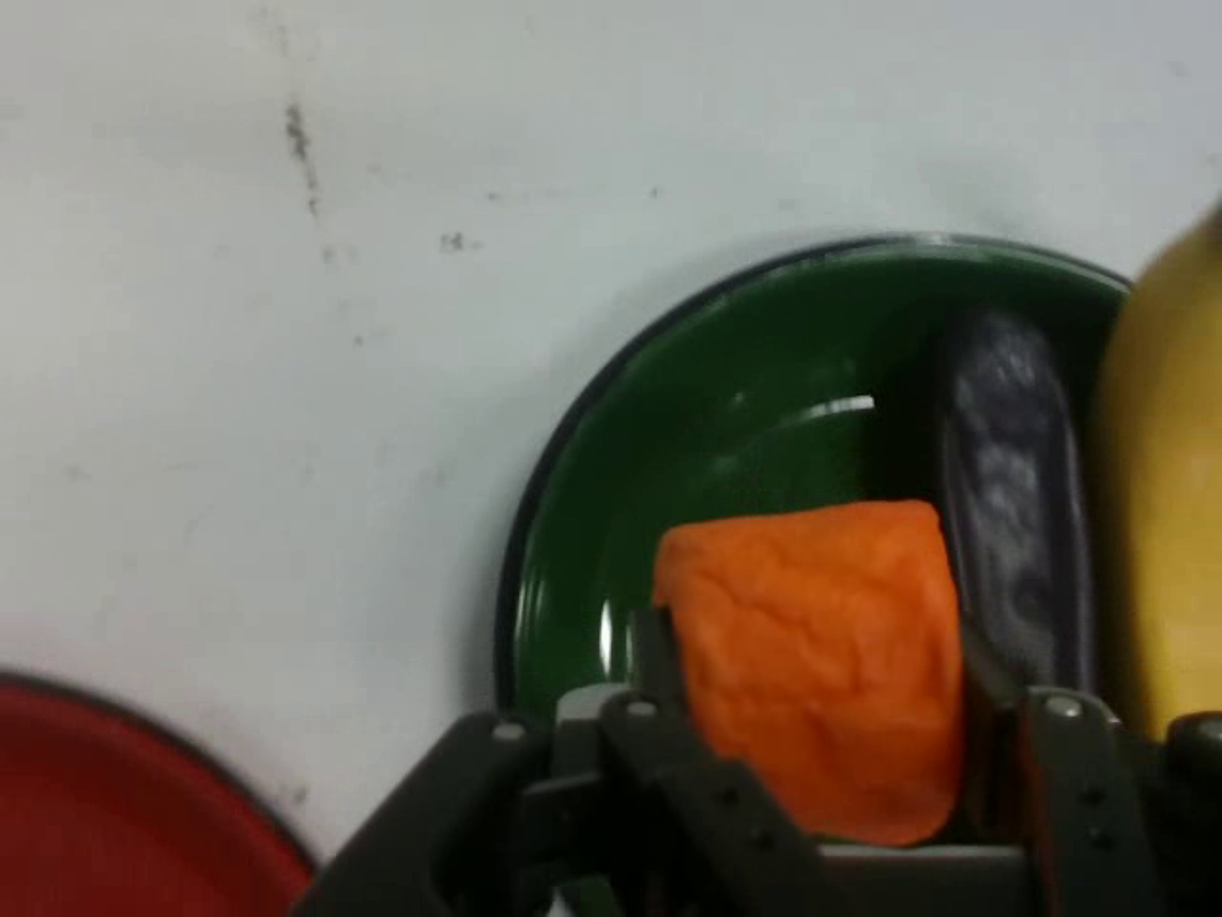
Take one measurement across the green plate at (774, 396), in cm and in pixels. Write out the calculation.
Real size ≈ 17.6 cm
Edges: (500, 580), (1058, 255)
Apparent size = √((1058 − 500)² + (580 − 255)²) = 646 px
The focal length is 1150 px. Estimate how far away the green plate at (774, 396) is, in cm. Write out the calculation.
Distance from the camera = focal length × real size ÷ apparent size = 1150 × 17.6 ÷ 646 = 31.3 cm
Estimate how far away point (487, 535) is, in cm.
31.8
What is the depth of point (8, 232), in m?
0.343
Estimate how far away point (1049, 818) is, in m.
0.106
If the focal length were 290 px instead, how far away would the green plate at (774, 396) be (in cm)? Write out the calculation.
Distance from the camera = focal length × real size ÷ apparent size = 290 × 17.6 ÷ 646 = 7.9 cm
